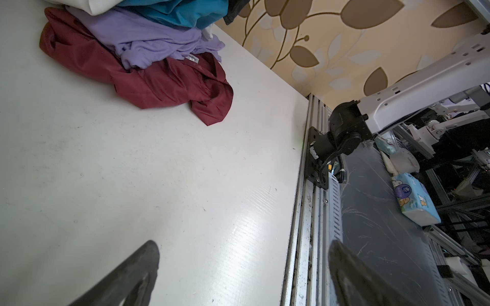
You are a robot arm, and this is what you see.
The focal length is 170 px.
**Question:** right shift needed to reach the turquoise-blue cloth at (184, 13)?
**Answer:** Nope

**Question:** From the fingertips, how would one move along the gripper's axes to arrive at the maroon garment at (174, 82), in inches? Leave out the unit. Use signs: + is left and down and forward.
**Answer:** +5.0, -2.1, +11.1

**Question:** how far ahead of the gripper tips is the turquoise-blue cloth at (184, 13) along its axis
I need it in inches. Leave out the unit.
**Answer:** 11.1

**Question:** Robot, how far up or down in your own frame do you need to shift to line up with the turquoise-blue cloth at (184, 13), in inches? Leave out the unit. Count down as positive.
**Answer:** -6.0

